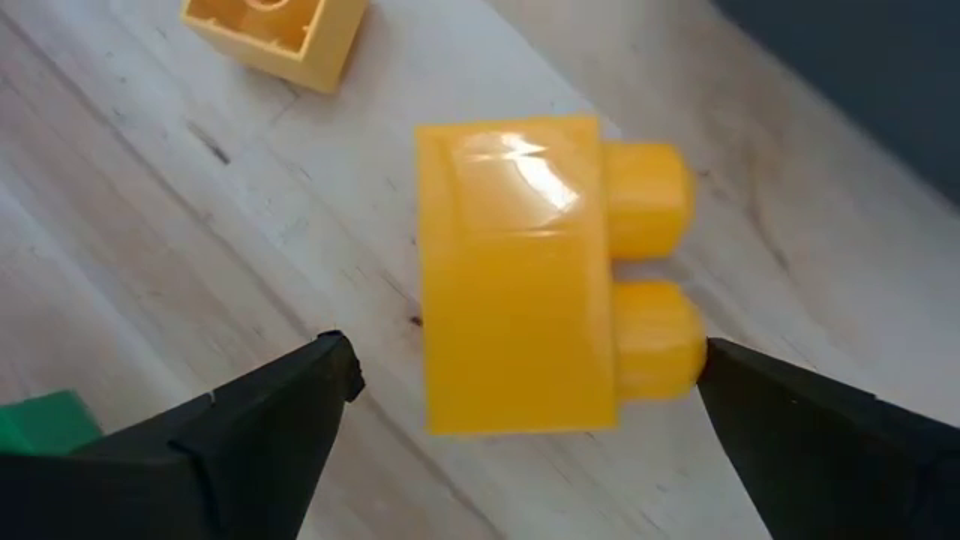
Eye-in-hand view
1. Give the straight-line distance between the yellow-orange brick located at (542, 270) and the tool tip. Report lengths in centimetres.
approximately 2.4 centimetres
